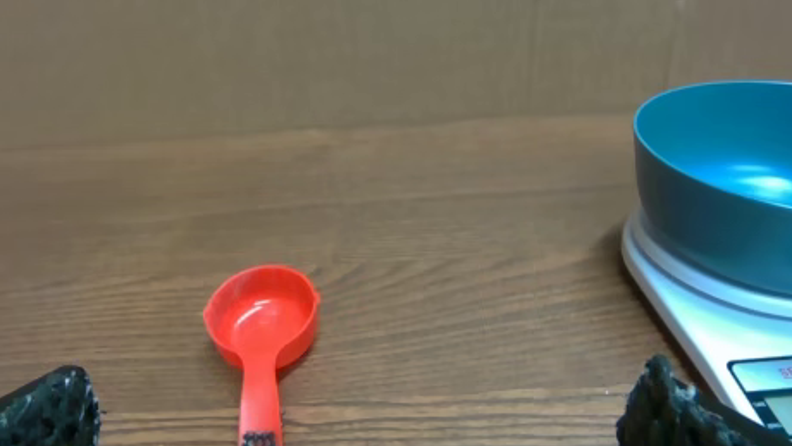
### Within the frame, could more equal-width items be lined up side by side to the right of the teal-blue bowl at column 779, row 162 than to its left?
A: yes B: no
B

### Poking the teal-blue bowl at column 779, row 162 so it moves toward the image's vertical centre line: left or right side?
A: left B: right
B

